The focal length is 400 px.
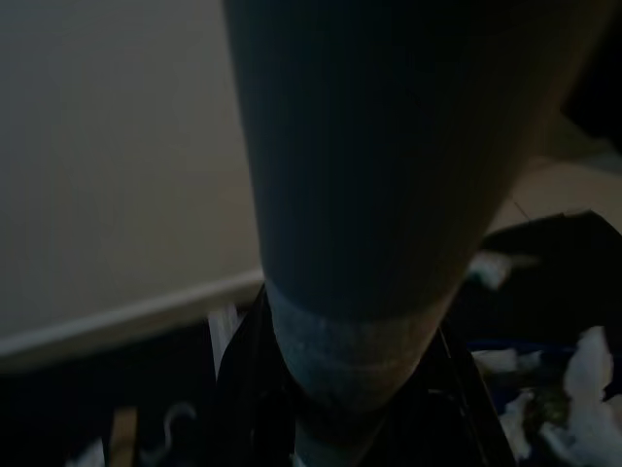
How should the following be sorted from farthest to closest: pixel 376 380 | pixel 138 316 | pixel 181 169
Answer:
pixel 138 316
pixel 181 169
pixel 376 380

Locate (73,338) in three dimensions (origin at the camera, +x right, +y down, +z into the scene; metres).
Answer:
(-0.478, 0.204, 0.775)

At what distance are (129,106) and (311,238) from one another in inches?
19.12

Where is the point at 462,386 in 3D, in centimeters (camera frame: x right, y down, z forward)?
(2.6, 2.6, 6.7)

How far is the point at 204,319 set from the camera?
84.4 centimetres

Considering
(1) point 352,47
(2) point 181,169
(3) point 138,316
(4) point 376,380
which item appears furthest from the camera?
(3) point 138,316

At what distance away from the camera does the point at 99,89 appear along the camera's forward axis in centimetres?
43.4

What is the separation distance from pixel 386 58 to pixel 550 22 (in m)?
0.02

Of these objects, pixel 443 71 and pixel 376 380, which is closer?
pixel 443 71

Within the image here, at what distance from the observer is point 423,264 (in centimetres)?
5.2

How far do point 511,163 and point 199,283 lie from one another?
2.544ft

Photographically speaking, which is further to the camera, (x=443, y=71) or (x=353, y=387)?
(x=353, y=387)

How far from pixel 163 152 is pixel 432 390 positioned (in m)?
0.52

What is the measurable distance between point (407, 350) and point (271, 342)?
2.5 cm

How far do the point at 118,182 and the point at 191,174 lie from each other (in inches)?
3.88

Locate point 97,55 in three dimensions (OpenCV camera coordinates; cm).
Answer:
(-22.7, -19.0, 40.7)

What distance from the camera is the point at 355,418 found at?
70mm

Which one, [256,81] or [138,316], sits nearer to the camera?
[256,81]

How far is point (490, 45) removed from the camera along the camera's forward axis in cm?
3.9

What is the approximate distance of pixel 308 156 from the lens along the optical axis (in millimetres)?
46

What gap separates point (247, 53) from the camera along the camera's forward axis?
4.4cm

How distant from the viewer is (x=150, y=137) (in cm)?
49.7

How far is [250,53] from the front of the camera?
4.4 centimetres
